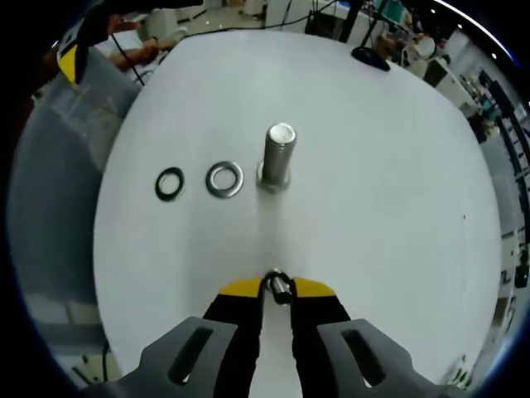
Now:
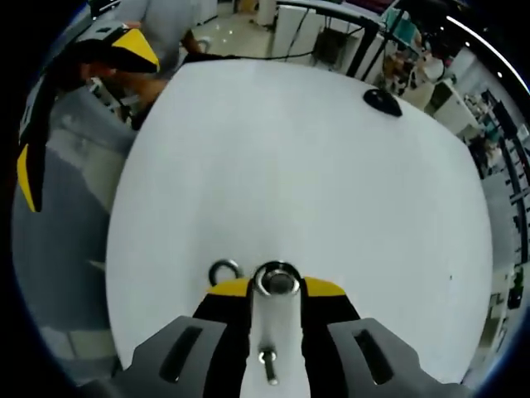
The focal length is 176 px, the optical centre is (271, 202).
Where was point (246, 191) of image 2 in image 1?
[245, 112]
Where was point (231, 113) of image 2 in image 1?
[229, 64]
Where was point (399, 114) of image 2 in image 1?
[387, 68]
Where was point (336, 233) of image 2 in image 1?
[339, 146]
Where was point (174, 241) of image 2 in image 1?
[172, 161]
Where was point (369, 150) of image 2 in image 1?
[361, 89]
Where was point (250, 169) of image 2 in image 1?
[249, 97]
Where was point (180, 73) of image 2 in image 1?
[180, 47]
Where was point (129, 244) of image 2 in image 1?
[126, 176]
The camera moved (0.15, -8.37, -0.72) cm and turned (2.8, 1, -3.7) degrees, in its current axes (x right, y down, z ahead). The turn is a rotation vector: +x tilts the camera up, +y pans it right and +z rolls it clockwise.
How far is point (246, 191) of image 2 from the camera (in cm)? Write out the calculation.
Match in image 1: (245, 112)
Lens distortion: too large to triangulate
Depth ~ 19.4 cm
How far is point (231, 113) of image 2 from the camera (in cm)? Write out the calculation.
Match in image 1: (229, 64)
Lens distortion: too large to triangulate
Depth ~ 23.1 cm
